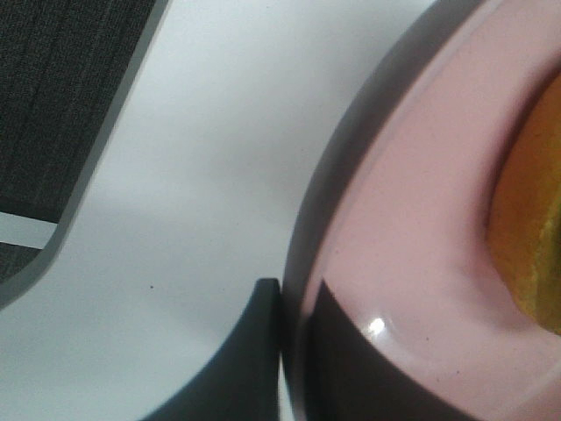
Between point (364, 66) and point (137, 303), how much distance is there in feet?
0.498

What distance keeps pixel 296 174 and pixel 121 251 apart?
8.7 cm

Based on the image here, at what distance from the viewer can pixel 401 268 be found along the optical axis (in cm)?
13.5

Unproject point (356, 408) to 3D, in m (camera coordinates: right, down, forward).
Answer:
(0.011, 0.031, 0.064)

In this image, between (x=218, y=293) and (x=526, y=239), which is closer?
(x=526, y=239)

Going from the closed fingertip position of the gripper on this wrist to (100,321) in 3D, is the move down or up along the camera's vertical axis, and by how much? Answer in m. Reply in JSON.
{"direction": "down", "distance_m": 0.025}

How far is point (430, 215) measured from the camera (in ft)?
0.437

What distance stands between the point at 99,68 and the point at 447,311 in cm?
70.3

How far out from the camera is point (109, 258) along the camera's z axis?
7.26 inches

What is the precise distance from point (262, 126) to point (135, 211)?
2.56 inches

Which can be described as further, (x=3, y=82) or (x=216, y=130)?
(x=3, y=82)

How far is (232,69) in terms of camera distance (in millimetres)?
177

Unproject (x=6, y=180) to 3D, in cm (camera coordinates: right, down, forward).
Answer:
(-44.1, -2.3, 71.2)

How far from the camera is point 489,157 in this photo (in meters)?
0.134

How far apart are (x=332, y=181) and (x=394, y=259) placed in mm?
55

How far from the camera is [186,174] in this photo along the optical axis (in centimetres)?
18.6

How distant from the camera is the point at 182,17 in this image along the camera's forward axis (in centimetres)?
16.0

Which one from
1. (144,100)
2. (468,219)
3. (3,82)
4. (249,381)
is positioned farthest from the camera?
(3,82)

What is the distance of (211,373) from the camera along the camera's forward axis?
2.84 inches

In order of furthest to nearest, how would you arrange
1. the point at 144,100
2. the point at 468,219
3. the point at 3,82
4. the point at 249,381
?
the point at 3,82
the point at 144,100
the point at 468,219
the point at 249,381

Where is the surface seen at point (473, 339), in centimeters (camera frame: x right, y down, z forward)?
(6.7, 5.1, 15.4)

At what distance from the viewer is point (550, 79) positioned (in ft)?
0.416

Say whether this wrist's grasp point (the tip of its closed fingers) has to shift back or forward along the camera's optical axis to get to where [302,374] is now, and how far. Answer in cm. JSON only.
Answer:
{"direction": "back", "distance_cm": 3.4}

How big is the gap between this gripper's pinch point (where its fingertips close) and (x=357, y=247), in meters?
0.027

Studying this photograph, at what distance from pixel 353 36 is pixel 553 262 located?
0.398ft

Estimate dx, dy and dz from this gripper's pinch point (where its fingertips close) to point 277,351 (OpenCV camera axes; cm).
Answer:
(-0.1, 0.0, -3.1)
